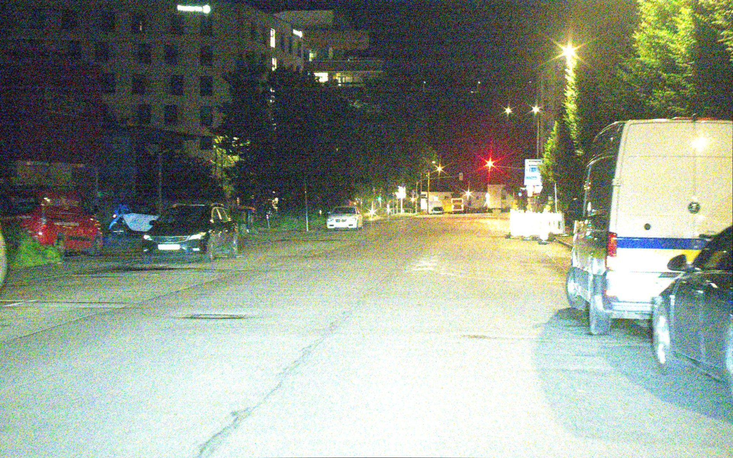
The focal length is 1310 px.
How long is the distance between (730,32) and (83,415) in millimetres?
20433

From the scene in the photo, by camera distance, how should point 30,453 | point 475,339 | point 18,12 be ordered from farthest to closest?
1. point 18,12
2. point 475,339
3. point 30,453

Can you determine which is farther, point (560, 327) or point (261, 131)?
point (261, 131)

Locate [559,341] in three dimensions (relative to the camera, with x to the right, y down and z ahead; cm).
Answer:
(226, 133, 1508)

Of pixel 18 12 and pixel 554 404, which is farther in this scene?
pixel 18 12

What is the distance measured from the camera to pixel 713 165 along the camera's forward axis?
14392 mm

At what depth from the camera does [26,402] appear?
10.0m

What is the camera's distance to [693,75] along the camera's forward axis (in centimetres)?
3095

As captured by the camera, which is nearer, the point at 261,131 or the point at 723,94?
the point at 723,94

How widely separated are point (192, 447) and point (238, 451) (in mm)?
308

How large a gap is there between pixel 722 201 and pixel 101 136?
142 feet

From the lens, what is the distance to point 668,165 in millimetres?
14431

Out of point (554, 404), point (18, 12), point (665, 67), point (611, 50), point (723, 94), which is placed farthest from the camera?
point (611, 50)

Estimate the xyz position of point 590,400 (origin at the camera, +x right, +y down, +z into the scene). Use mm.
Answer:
(1820, 1405, 10502)

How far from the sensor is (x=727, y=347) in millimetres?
9988

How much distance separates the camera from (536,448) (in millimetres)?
8336

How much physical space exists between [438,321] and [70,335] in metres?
4.90

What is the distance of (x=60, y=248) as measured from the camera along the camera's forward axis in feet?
106

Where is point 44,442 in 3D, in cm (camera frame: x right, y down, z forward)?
(-203, 138, 833)

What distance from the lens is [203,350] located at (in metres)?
13.6

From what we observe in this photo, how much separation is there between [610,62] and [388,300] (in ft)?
77.0

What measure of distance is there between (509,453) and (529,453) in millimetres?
122

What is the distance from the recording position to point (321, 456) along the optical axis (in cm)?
797
